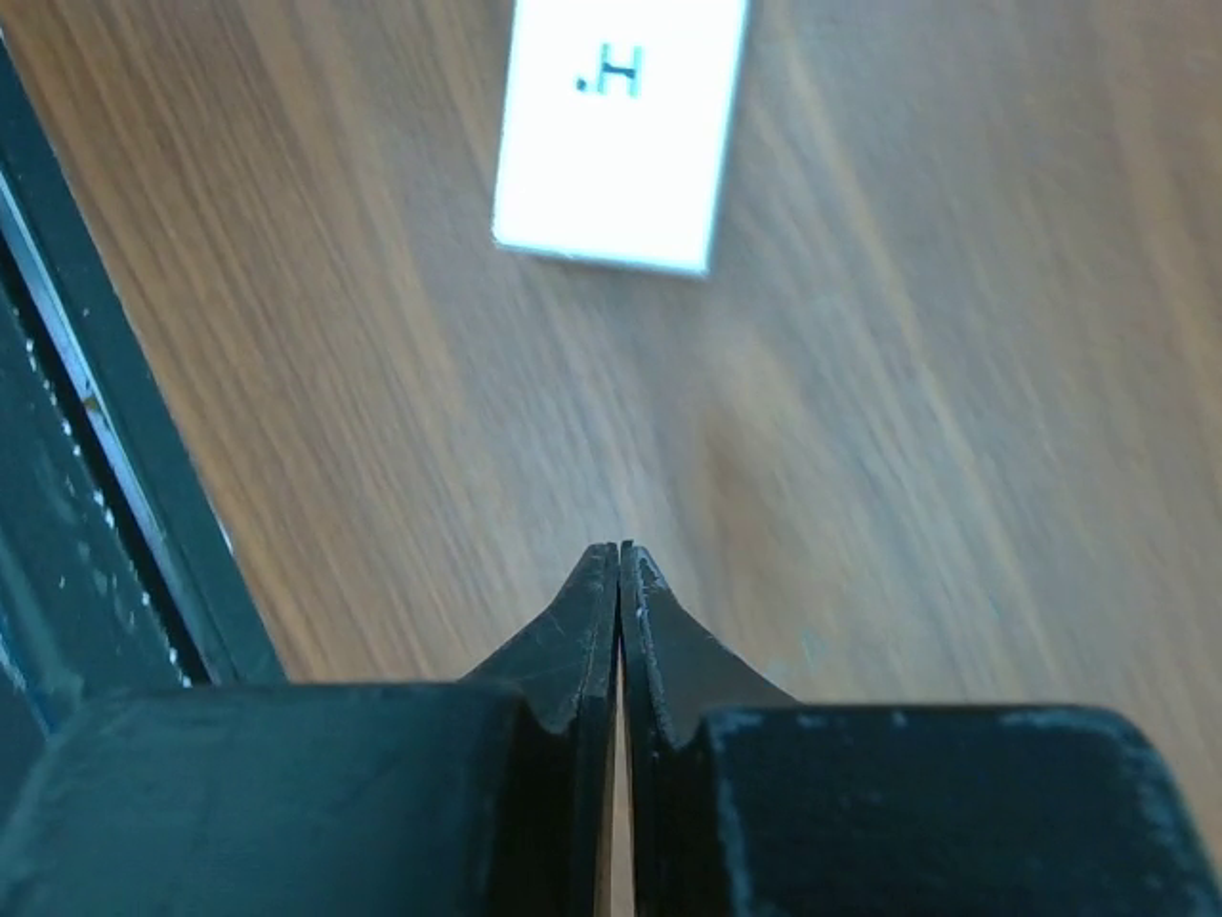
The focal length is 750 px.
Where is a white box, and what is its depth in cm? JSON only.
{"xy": [621, 85], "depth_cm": 18.5}
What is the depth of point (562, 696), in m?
0.076
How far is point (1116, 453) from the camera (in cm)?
21.7
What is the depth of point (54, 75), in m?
0.241
